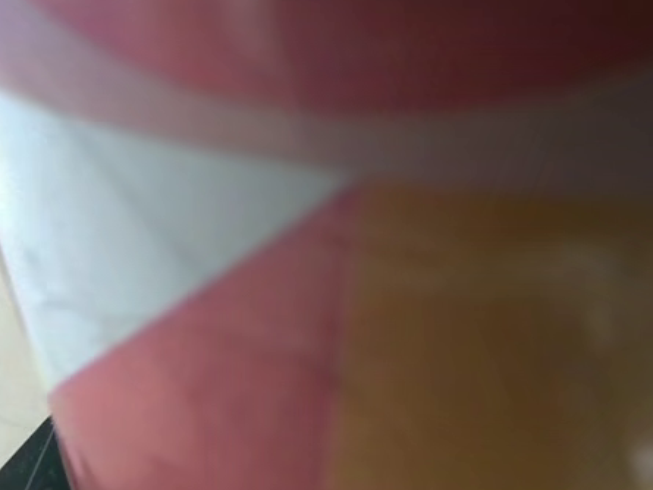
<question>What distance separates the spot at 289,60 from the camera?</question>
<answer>about 8.2 cm</answer>
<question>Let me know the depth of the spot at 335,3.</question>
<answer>about 8.0 cm</answer>
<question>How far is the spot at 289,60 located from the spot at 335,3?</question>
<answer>about 0.9 cm</answer>
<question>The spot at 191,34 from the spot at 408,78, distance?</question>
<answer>about 3.2 cm</answer>
